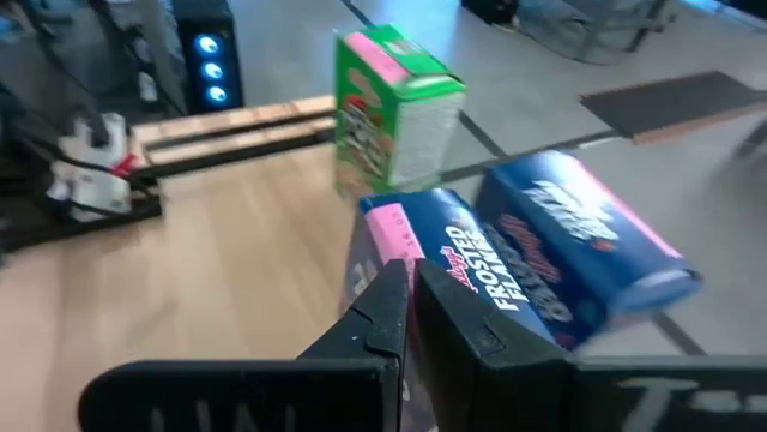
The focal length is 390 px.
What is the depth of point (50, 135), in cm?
37.3
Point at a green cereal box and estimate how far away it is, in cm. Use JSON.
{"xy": [400, 91], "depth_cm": 18.4}
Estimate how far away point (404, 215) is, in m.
0.124
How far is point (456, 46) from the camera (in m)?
2.724
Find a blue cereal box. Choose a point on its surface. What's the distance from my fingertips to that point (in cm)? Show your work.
Where the fingertips would meet: at (419, 280), depth ≈ 10.9 cm
Blue cereal box: at (601, 274), depth ≈ 12.1 cm
Ahead = object depth - fingertip depth = 12.1 - 10.9 = 1.2 cm
Right of the fingertips ≈ 5.8 cm
Down from the fingertips ≈ 0.0 cm
Distance = sqrt(ahead^2 + right^2 + down^2) = sqrt(1.2^2 + 5.8^2 + 0.0^2) = 5.9 cm
